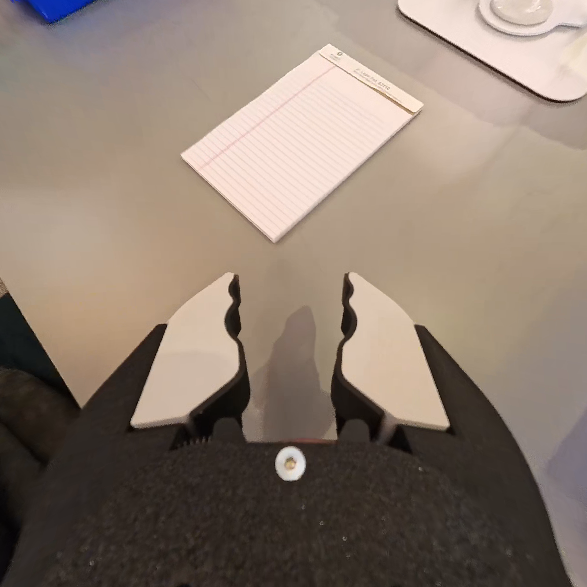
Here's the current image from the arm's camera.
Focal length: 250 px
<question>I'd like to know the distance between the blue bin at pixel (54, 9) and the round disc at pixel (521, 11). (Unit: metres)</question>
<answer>I get 0.512 m.</answer>
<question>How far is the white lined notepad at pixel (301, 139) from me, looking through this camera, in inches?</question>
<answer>Estimated at 9.3 in.</answer>
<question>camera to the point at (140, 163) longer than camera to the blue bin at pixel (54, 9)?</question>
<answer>No.</answer>
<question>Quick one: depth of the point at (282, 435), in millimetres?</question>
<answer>Roughly 169 mm from the viewpoint.</answer>
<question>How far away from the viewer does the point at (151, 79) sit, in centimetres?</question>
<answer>The camera is 26.4 cm from the point at (151, 79).</answer>
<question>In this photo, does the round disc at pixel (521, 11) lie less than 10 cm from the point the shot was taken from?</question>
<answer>No.</answer>
